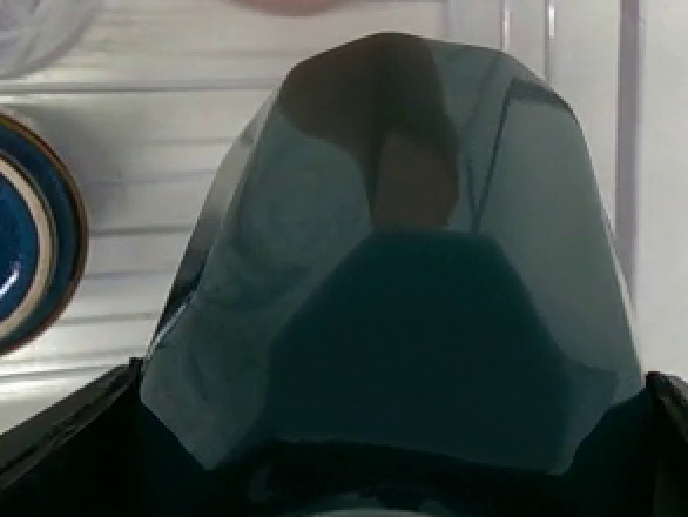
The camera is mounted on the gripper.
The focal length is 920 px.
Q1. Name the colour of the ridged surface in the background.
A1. White

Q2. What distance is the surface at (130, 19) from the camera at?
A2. Roughly 311 mm.

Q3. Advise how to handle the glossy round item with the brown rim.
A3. Grip it gently by its rim and set it down softly, since it looks like glazed ceramic that could chip.

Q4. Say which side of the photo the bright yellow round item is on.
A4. The round item on the left is blue, not yellow.

